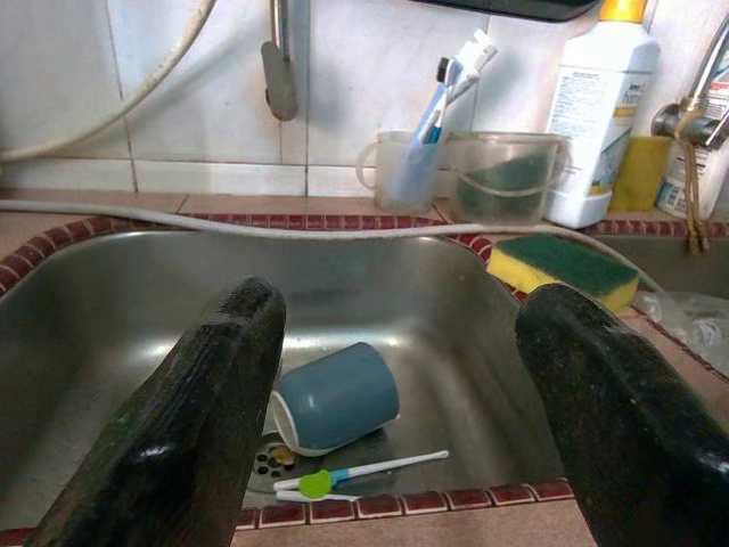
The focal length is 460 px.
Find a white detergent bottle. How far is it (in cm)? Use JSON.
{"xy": [608, 63], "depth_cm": 43.3}
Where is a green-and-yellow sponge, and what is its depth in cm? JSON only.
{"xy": [530, 262], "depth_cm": 35.9}
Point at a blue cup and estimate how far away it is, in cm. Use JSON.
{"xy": [337, 398], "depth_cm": 38.0}
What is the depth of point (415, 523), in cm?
18.0
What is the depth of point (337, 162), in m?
0.523
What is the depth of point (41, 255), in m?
0.371
